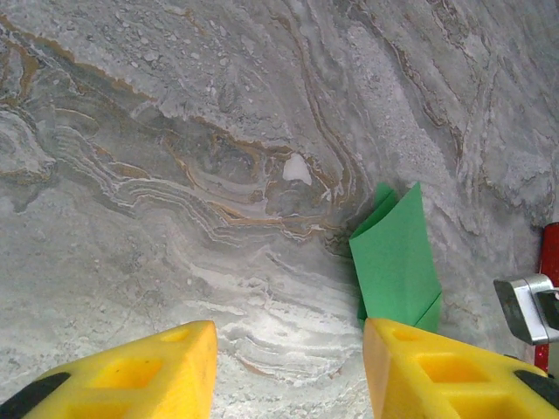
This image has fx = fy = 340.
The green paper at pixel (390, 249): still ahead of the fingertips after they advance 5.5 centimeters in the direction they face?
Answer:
Yes
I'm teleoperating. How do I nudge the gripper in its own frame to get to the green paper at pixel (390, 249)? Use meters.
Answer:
Go 0.073 meters to the right, 0.058 meters down and 0.138 meters forward.
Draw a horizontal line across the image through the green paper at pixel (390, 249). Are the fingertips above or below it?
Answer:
The fingertips appear below the green paper at pixel (390, 249) in the image.
